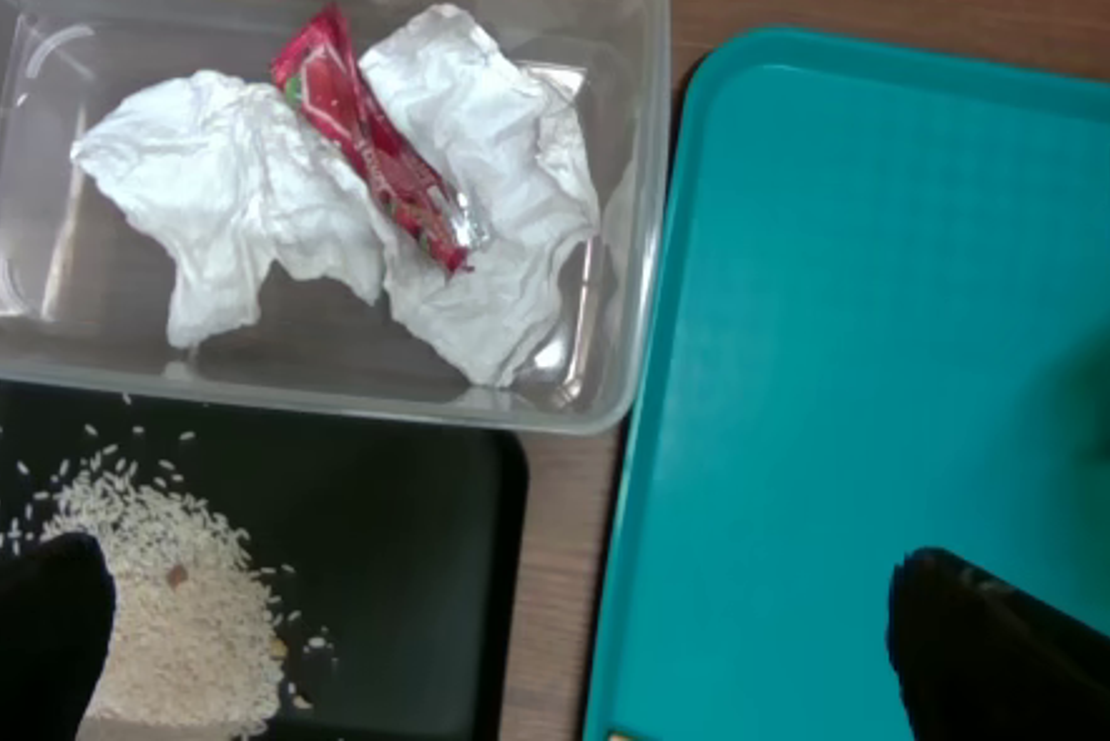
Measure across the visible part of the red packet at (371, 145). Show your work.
True size ≈ 12.7 cm
Opposite edges: (299, 34), (454, 272)
Apparent size = √((454 - 299)² + (272 - 34)²) = 284 px
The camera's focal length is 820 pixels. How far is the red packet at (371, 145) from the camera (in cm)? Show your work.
Depth = focal length × true size / apparent size = 820 × 12.7 / 284 = 36.7 cm
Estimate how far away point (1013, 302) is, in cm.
40.8
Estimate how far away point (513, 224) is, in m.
0.388
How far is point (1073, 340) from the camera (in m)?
0.407
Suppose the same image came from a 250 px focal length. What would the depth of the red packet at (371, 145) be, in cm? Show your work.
Depth = focal length × true size / apparent size = 250 × 12.7 / 284 = 11.2 cm
